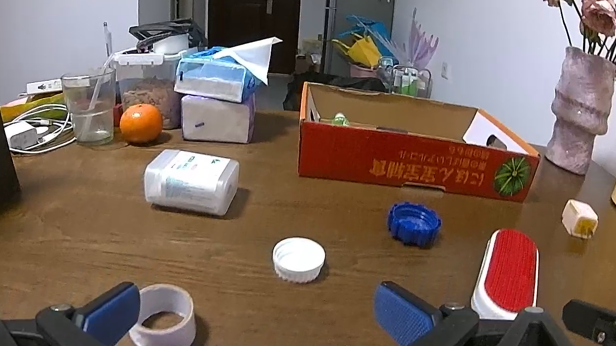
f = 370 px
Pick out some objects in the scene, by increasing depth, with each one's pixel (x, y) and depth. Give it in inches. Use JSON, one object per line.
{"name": "red and white object", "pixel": [507, 283], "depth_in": 9.4}
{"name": "white bottle cap", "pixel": [298, 260], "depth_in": 11.3}
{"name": "blue bottle cap", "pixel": [410, 224], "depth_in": 13.1}
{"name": "white plastic bottle", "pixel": [182, 180], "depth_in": 13.7}
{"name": "red cardboard box", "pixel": [346, 134], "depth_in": 16.1}
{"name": "clear glass cup", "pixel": [90, 96], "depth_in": 19.3}
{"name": "blue tissue pack", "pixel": [199, 74], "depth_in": 19.4}
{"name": "orange fruit", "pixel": [140, 123], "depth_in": 19.7}

